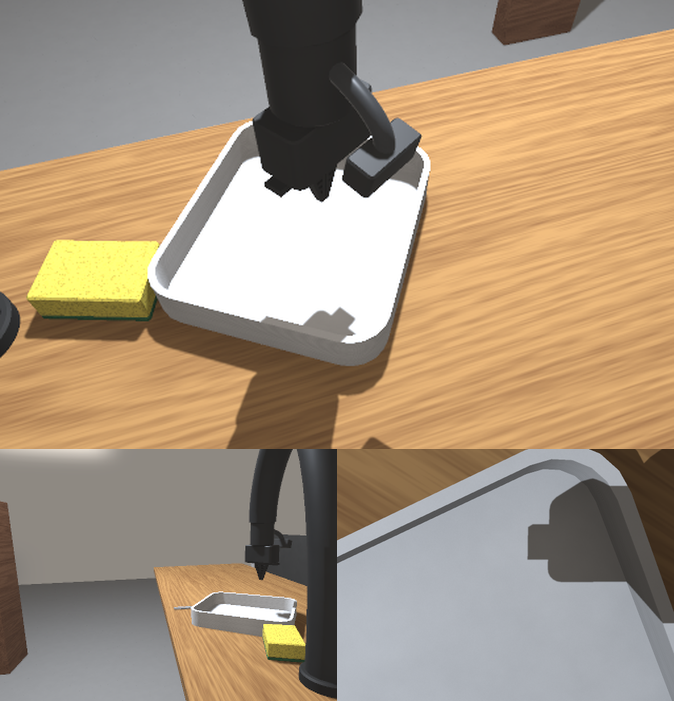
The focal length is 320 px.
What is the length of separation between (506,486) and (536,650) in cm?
10.6

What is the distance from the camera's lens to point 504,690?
216mm

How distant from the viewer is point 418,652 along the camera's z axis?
0.693 ft

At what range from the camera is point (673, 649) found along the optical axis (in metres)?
0.163

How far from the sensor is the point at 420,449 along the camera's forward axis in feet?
0.616

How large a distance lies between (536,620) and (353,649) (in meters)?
0.121

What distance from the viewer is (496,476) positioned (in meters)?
0.148

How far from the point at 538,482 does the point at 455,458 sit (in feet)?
0.165

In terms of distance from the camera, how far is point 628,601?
20.1cm

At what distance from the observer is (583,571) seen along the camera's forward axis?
0.647 ft

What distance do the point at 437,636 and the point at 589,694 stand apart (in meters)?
0.109

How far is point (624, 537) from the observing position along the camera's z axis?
0.535 ft

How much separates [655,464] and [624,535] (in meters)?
0.057

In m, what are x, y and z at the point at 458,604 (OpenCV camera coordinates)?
(-0.030, 0.018, 0.204)

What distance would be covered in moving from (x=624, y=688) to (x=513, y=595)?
0.099 m

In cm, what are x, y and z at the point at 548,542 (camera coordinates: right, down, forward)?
(2.6, -1.9, 19.4)

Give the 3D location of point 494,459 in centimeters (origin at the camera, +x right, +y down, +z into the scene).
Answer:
(-0.6, -6.7, 18.8)

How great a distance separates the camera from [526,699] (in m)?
0.217
